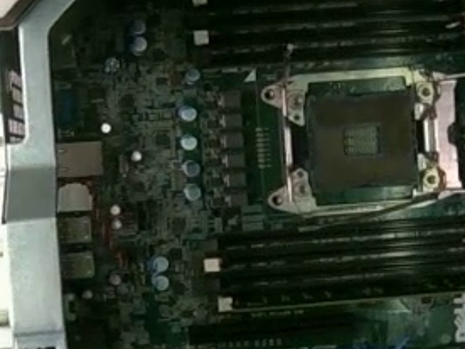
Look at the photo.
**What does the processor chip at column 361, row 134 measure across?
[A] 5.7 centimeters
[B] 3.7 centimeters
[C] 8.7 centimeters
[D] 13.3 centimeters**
A

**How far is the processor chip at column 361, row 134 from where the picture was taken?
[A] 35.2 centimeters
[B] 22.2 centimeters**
A

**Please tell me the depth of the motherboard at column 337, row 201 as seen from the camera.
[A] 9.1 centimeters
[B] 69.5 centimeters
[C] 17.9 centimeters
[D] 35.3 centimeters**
D

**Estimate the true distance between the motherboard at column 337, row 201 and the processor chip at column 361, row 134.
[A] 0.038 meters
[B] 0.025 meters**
A

